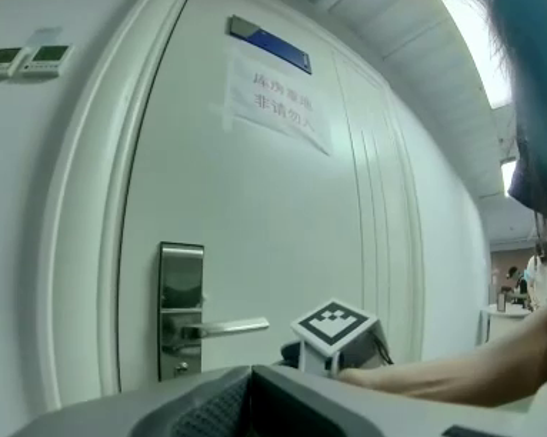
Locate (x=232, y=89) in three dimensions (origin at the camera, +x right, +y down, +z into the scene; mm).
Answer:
(-87, -299, 467)

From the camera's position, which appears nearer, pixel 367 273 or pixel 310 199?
pixel 310 199

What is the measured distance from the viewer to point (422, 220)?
895mm

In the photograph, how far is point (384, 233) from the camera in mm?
687

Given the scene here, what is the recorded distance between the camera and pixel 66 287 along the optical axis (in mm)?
199

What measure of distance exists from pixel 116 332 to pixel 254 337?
23.6 centimetres

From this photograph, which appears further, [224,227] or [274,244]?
[274,244]

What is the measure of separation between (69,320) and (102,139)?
278 mm

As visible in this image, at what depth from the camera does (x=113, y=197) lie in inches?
11.02

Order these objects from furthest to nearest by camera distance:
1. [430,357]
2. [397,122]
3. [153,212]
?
[397,122], [430,357], [153,212]

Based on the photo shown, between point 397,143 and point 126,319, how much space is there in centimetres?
115.9

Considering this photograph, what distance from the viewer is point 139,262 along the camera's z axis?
0.912ft

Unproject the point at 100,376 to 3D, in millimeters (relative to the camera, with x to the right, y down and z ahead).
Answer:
(-244, 215, 194)

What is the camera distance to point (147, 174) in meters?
0.319

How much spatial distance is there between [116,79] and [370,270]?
75.3cm

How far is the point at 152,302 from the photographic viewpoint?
0.890 feet

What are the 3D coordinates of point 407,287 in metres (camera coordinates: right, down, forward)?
(0.510, 0.240, 0.724)

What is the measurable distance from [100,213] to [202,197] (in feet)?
0.543

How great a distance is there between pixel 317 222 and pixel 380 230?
29.3cm

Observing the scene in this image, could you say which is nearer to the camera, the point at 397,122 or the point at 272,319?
the point at 272,319

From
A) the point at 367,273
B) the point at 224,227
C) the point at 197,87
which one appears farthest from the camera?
the point at 367,273

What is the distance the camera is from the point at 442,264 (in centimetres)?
98.1

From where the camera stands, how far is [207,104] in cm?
42.0
